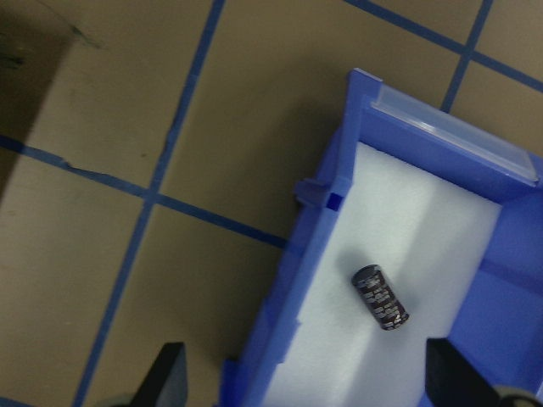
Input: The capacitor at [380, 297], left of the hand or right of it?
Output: Right!
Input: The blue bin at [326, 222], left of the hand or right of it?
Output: Right!
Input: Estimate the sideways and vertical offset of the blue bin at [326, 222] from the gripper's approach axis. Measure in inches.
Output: The gripper should go 0.9 in right and 1.5 in up.
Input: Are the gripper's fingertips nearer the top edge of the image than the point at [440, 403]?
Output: Yes.
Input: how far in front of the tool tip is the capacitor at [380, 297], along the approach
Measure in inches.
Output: Around 8.1 in forward.
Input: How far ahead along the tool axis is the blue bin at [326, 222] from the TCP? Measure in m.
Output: Approx. 0.101 m.
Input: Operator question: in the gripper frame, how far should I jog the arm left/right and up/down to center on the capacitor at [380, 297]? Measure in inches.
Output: Shift 3.5 in right and 2.0 in down.
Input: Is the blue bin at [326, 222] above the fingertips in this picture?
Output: Yes.
